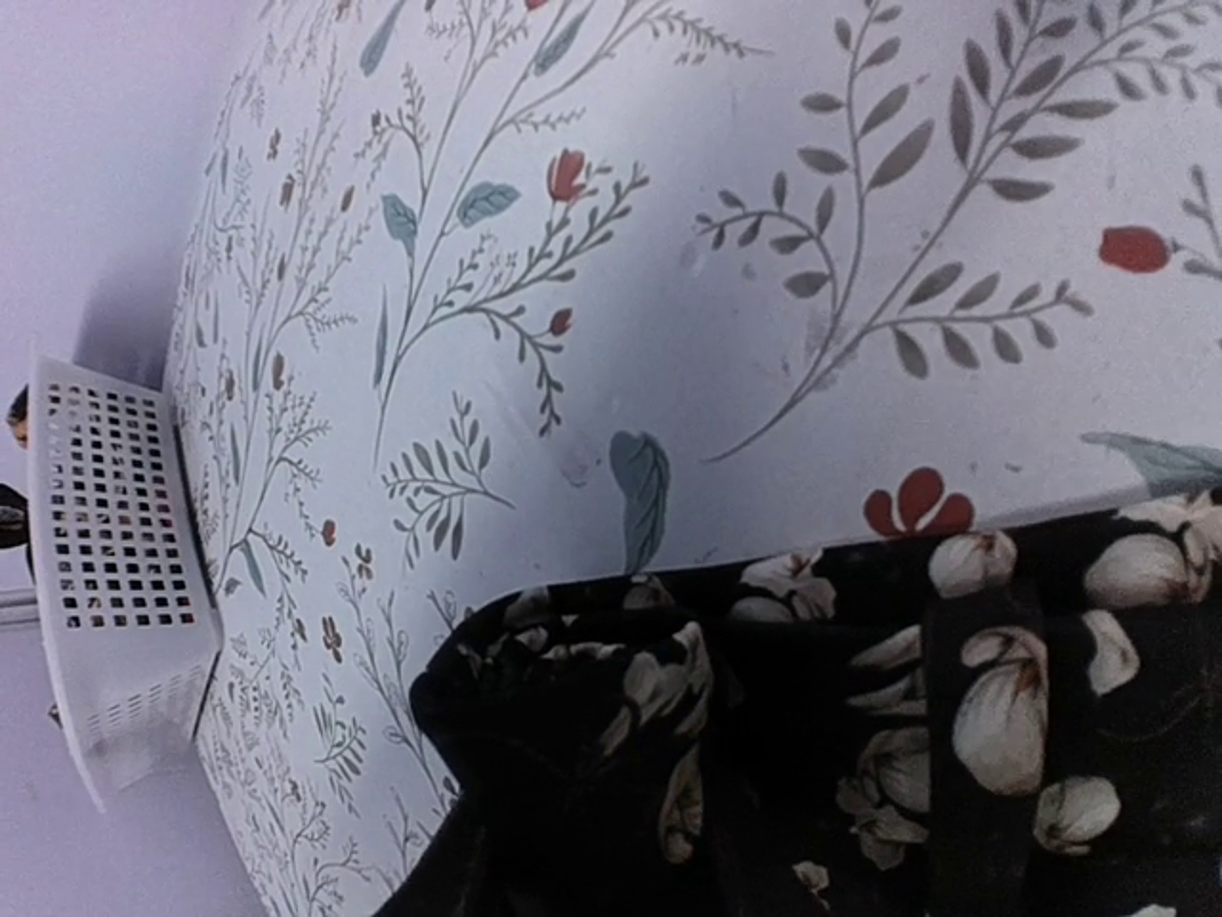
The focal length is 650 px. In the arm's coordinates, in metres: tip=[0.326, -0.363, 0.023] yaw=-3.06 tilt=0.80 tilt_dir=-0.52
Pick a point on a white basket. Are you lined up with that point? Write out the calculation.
White basket: pixel (125, 606)
Spot straight below the gripper: (685, 732)
Gap right in the image ≈ -0.311 m
Gap up in the image ≈ -0.035 m (as if seen from straight overhead; perspective puts the point's pixel above the landing spot)
Image right, in the arm's axes = (cos(yaw), sin(yaw)) = (cos(-3.06), sin(-3.06)) = (-0.997, -0.082)
Image up, in the arm's axes = (-sin(yaw), cos(yaw)) = (0.082, -0.997)
Move = gap right × image right + gap up × image up = -0.311 × (-0.997, -0.082) + (-0.035) × (0.082, -0.997) = (0.307, 0.060) m
Goal = tip + move = (0.326, -0.363) + (0.307, 0.060) = (0.633, -0.303) m
Length of the move = √(0.307² + 0.060²) = 0.313 m
Lined up (within 0.02 m)? 0.313 ≥ 0.02, so no
